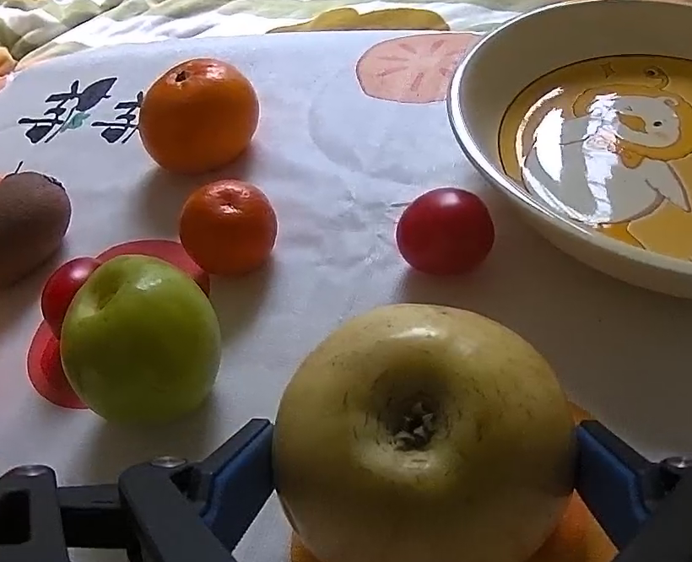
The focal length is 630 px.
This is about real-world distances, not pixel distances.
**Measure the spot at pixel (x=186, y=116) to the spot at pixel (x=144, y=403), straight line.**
about 0.143 metres

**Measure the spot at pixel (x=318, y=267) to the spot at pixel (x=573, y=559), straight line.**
about 0.141 metres

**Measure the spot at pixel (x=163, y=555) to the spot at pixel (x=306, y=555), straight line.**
about 0.102 metres

